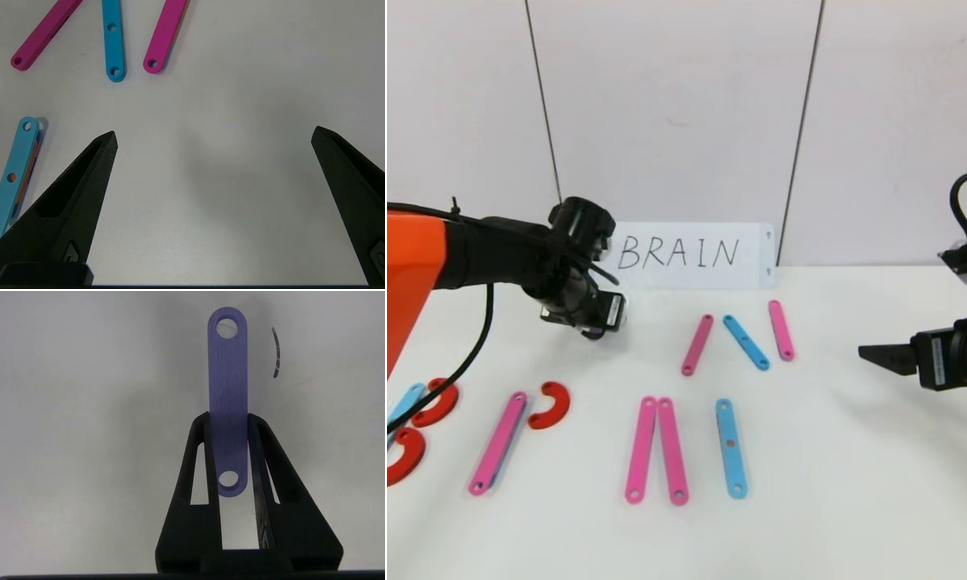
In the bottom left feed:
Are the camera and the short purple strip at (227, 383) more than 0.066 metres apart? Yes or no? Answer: Yes
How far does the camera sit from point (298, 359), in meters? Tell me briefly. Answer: Approximately 0.139 metres.
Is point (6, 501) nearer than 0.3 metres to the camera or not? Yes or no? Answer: Yes
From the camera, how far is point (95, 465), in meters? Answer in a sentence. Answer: I'd estimate 0.156 metres.
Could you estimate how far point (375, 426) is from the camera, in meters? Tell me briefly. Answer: 0.140 metres.
